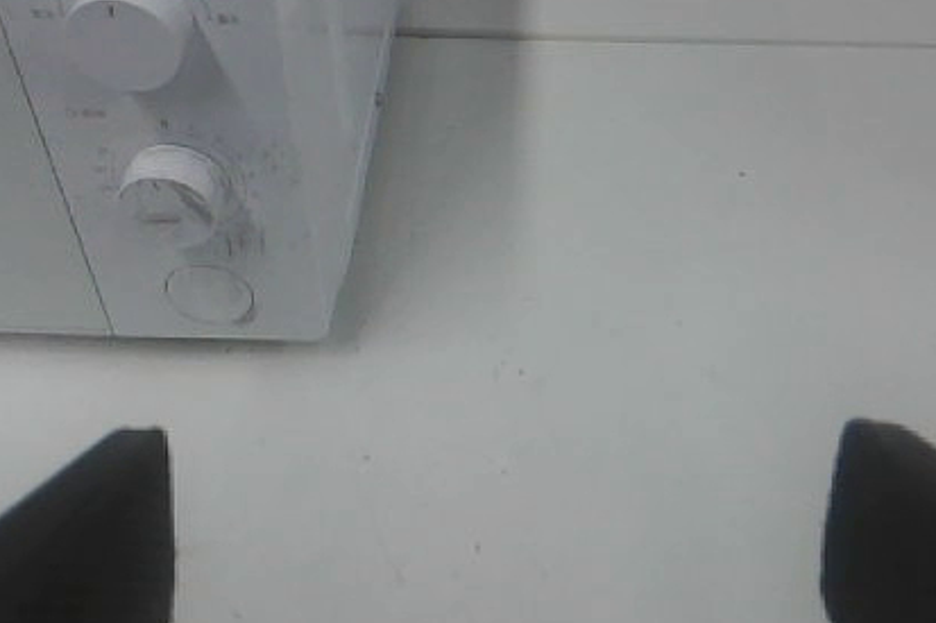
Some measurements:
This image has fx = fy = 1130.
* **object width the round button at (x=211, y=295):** 3 centimeters.
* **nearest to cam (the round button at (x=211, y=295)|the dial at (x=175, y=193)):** The dial.
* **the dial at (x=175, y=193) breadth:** 4 centimeters.
